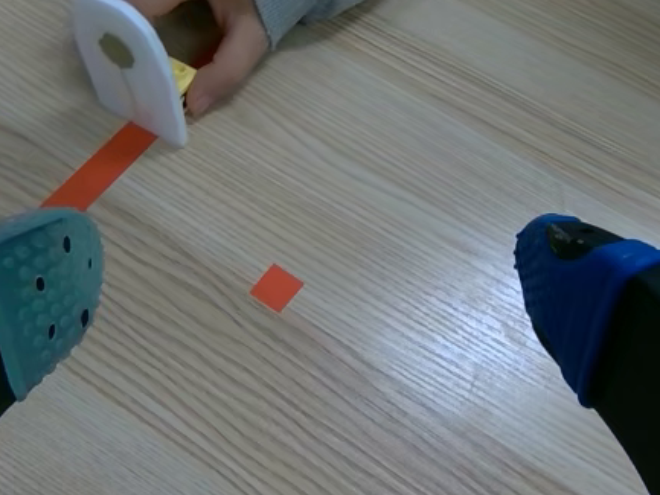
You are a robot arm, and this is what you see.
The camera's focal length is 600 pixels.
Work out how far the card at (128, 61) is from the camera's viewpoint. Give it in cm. 29.9 centimeters
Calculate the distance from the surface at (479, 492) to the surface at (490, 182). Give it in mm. 168 millimeters
